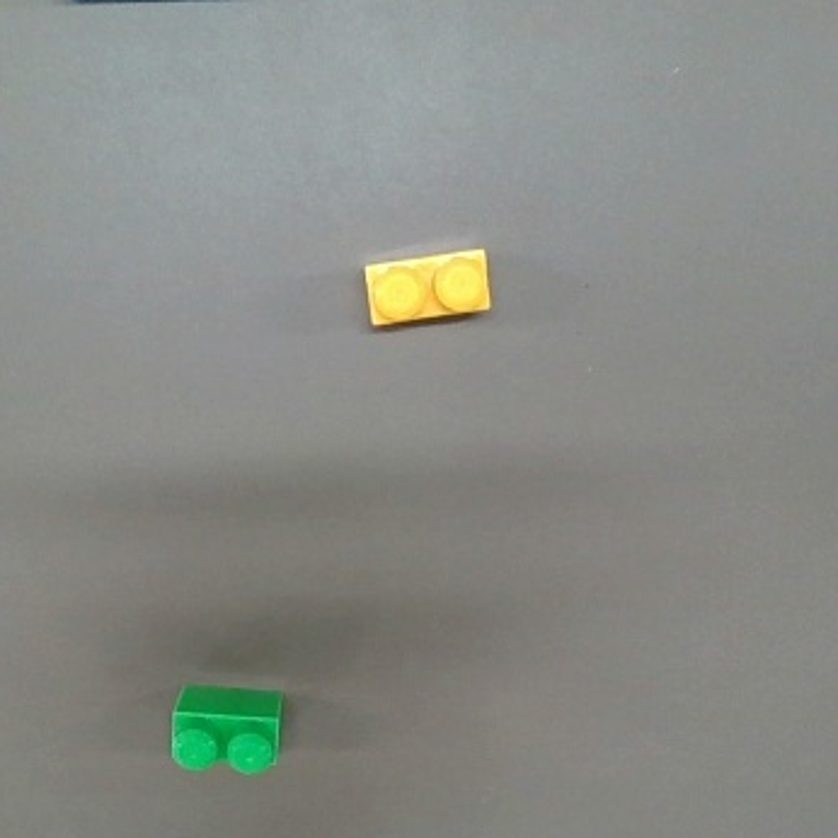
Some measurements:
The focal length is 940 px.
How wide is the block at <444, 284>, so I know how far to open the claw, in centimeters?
3.1 cm
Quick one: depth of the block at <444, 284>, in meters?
0.480 m
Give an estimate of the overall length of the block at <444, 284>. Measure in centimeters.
6.1 cm
